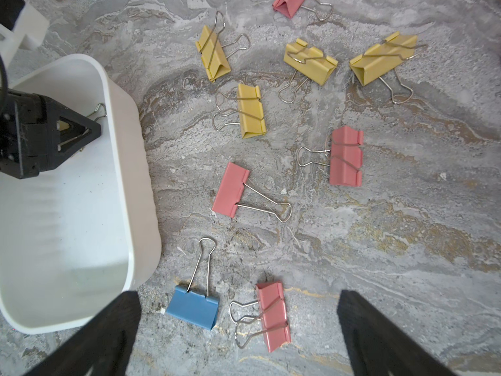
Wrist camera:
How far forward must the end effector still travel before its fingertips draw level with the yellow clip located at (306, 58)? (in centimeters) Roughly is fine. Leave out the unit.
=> 17
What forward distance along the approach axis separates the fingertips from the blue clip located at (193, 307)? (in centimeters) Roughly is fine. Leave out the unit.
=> 8
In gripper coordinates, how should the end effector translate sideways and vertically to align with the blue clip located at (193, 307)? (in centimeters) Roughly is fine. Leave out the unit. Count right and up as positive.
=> (-5, -13)
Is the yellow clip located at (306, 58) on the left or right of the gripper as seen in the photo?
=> right
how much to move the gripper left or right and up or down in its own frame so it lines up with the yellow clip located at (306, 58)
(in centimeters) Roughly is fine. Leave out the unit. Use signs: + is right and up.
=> (6, 9)
